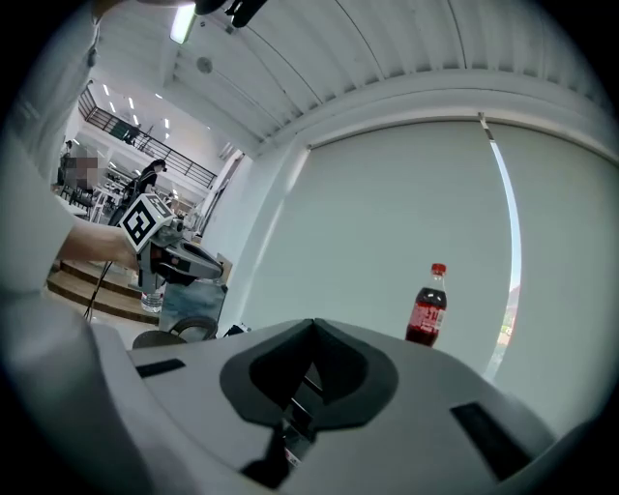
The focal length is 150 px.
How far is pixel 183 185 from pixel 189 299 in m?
6.01

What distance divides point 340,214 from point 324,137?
106.0cm

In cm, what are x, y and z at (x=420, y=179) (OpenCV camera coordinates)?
(64.4, -41.3, 71.8)

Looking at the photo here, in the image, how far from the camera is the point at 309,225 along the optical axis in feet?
3.80

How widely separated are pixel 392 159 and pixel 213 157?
22.952ft

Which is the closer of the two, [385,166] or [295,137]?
[385,166]

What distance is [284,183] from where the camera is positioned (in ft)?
4.82

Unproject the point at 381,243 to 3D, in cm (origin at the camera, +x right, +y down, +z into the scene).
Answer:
(37.7, -2.5, 76.5)

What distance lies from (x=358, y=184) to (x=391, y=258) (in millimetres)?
600

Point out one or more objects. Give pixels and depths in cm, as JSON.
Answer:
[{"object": "bottle", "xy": [426, 307], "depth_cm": 21.1}]

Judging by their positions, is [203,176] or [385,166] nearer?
[385,166]

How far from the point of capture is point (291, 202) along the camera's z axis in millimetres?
1427

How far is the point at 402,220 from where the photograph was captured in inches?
28.53

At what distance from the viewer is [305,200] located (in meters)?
1.30

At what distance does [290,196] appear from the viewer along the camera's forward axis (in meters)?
1.48

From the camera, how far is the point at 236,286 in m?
1.27

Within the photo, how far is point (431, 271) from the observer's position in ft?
0.80

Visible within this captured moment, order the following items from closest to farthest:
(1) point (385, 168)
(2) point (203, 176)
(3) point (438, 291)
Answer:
(3) point (438, 291) → (1) point (385, 168) → (2) point (203, 176)
